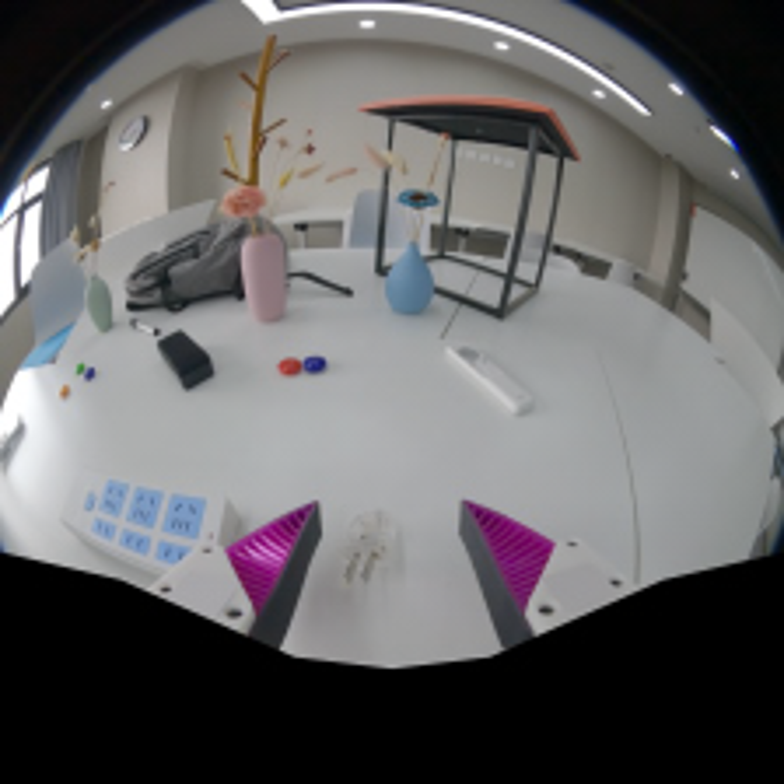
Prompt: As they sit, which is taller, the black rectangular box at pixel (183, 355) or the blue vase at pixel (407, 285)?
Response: blue vase

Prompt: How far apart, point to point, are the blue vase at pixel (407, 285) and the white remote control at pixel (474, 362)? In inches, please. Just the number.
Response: 7.8

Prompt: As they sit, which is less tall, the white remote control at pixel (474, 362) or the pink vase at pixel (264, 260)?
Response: white remote control

